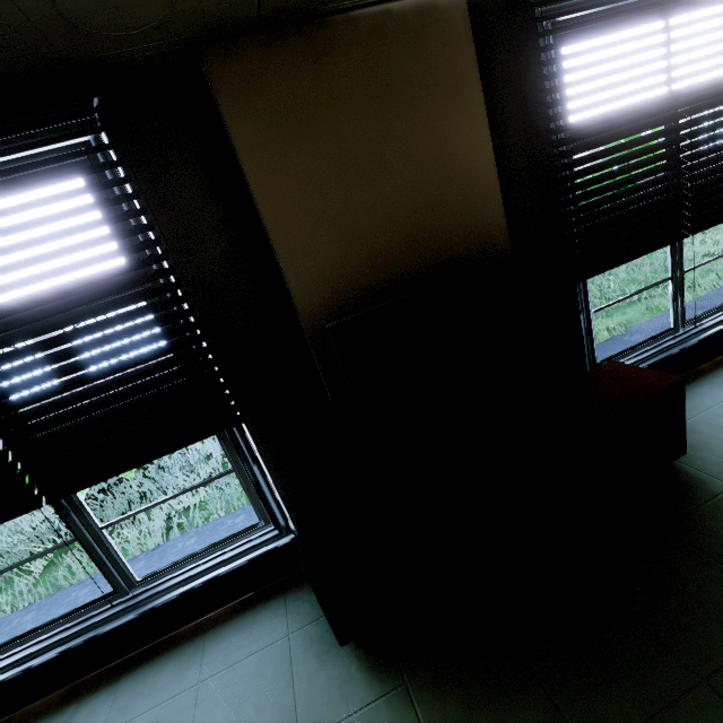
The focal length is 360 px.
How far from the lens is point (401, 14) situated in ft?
5.62

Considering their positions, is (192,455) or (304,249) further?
(192,455)

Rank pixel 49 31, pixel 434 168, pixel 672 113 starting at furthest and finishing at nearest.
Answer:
pixel 672 113 → pixel 434 168 → pixel 49 31

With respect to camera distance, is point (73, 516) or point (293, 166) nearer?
point (293, 166)

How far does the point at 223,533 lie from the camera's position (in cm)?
354

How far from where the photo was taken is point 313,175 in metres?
1.77

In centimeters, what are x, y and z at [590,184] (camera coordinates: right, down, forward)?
(143, -110, 225)

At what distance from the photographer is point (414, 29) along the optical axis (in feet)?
5.72

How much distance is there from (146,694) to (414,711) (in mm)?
1471

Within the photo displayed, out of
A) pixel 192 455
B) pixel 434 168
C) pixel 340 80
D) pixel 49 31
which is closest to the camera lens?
pixel 49 31

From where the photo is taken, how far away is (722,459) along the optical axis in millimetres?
2143

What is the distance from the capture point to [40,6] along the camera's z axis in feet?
3.71

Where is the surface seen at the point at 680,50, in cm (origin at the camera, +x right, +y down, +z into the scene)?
(199, -194, 225)

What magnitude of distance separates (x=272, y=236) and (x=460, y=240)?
1038 mm

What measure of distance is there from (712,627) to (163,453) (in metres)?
2.56

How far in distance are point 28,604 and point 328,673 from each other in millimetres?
3701

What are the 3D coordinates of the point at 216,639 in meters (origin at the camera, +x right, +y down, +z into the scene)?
(-0.84, 1.62, 2.10)

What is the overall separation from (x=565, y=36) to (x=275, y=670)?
12.5 feet

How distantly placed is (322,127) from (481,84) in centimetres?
98

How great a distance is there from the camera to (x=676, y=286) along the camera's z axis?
2.78m

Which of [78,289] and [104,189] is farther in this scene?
[78,289]

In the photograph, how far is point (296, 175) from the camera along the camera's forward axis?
1.75 metres

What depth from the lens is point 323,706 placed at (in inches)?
64.0
